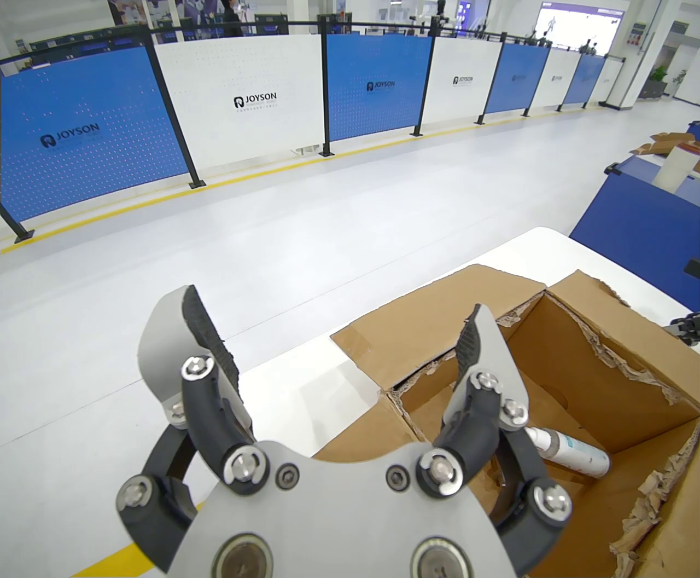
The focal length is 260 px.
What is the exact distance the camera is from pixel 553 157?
10.013 ft

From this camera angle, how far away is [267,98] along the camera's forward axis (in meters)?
2.26

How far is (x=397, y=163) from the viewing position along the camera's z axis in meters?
2.78

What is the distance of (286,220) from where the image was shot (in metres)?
1.99

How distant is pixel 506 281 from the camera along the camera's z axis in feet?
1.30

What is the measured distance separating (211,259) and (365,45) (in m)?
2.59

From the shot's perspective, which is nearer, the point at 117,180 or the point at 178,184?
the point at 117,180

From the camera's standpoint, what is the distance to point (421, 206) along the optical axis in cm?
217.8

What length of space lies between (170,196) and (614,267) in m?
2.85

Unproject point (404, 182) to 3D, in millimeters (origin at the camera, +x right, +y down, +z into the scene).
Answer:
(618, -1058, 2464)

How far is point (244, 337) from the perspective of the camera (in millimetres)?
1289

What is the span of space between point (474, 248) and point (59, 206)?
10.407 feet

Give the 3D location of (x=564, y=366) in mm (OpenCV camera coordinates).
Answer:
(333, 107, 371)

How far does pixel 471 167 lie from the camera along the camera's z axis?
108.79 inches

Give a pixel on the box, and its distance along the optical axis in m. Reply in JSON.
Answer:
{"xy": [601, 339], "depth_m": 0.332}

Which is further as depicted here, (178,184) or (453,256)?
(178,184)

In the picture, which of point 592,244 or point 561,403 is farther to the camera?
point 592,244

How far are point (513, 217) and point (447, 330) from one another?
229.4 cm
